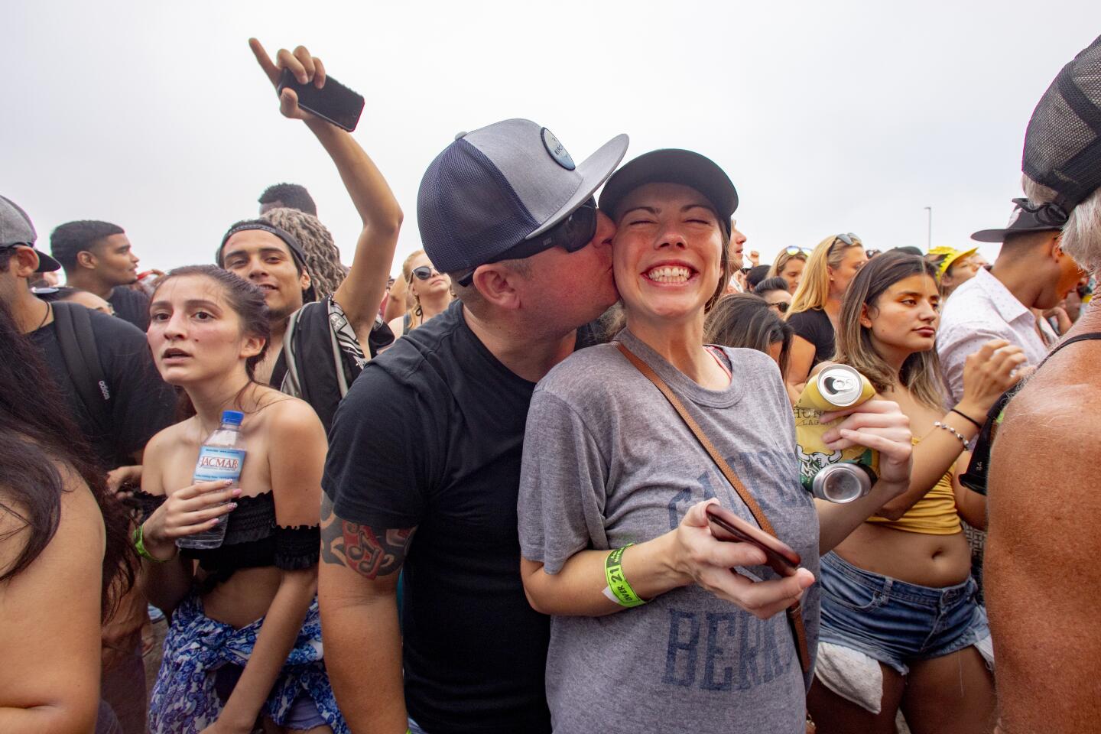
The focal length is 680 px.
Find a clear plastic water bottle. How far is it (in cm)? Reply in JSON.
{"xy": [215, 470], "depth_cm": 105.7}
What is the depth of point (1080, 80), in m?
0.68
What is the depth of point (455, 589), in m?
0.87
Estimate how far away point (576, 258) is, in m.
0.86
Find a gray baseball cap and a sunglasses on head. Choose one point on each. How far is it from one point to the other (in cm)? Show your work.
Gray baseball cap: at (502, 192), depth ≈ 82.1 cm
Sunglasses on head: at (553, 238), depth ≈ 82.9 cm
Difference across the image ≈ 8.2 cm
Depth difference = 82.9 - 82.1 = 0.8 cm
Total distance = √(difference across the image² + depth difference²) = √(8.2² + 0.8²) = 8.2 cm
